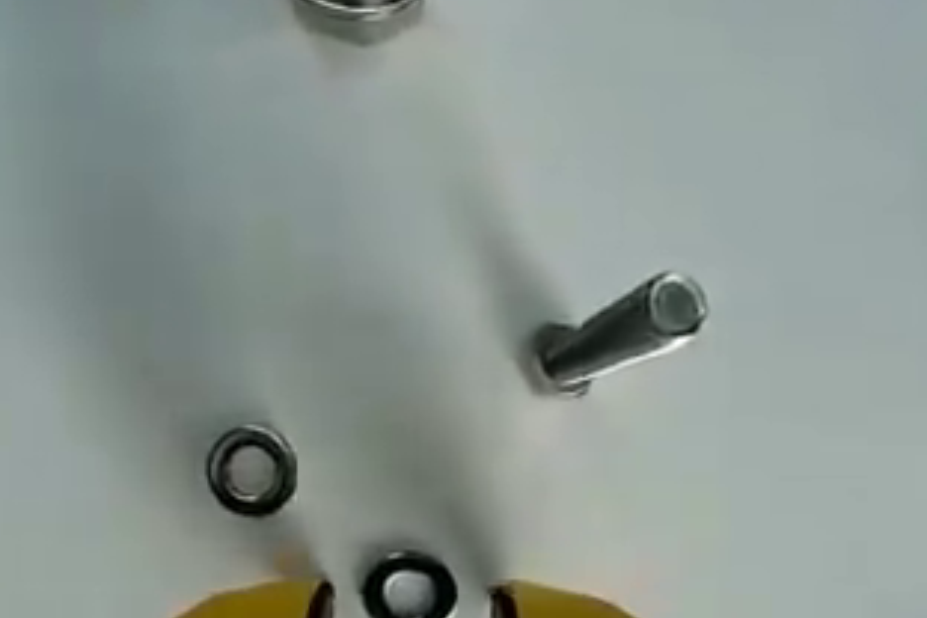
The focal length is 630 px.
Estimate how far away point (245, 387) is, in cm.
13.6
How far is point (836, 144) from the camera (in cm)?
14.7
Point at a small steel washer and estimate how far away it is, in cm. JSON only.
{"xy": [257, 503], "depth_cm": 13.1}
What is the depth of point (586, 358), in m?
0.10
